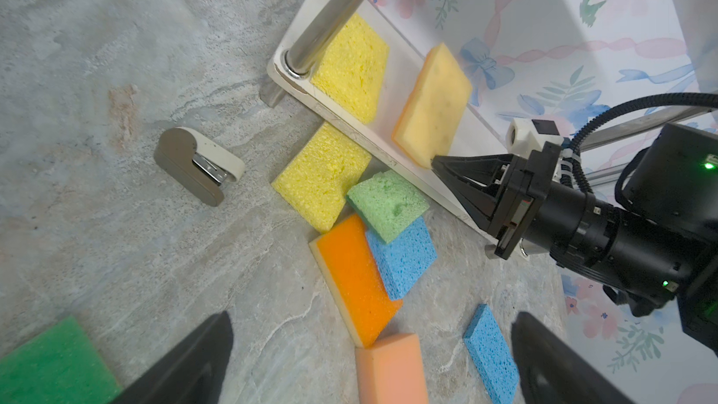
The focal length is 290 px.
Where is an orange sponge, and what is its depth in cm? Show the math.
Position in the image: (341, 251)
Opposite edges: (332, 229), (382, 329)
Size in pixels = √((382 − 332)² + (329 − 229)²) = 112 px
True size ≈ 11.5 cm
Depth = focal length × true size / size in pixels = 290 × 11.5 / 112 = 29.8 cm
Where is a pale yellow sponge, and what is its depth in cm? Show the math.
Position in the image: (315, 182)
Opposite edges: (298, 153), (345, 194)
Size in pixels = √((345 − 298)² + (194 − 153)²) = 62 px
True size ≈ 6.8 cm
Depth = focal length × true size / size in pixels = 290 × 6.8 / 62 = 31.8 cm
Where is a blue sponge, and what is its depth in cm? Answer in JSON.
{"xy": [486, 343], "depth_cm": 43.5}
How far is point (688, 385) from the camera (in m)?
0.567
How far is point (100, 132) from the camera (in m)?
0.222
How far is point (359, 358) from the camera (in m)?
0.299
